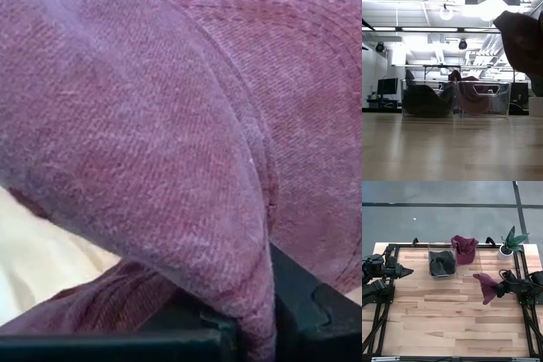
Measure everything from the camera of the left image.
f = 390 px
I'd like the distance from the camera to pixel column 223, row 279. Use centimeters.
Its depth is about 7 cm.
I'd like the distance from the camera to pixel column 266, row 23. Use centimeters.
Its depth is about 11 cm.
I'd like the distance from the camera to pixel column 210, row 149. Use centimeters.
Its depth is about 8 cm.
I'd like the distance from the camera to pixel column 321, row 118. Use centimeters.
Its depth is about 11 cm.
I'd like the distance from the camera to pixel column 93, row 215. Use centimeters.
Its depth is about 7 cm.
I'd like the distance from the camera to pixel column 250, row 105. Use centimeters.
Its depth is about 10 cm.
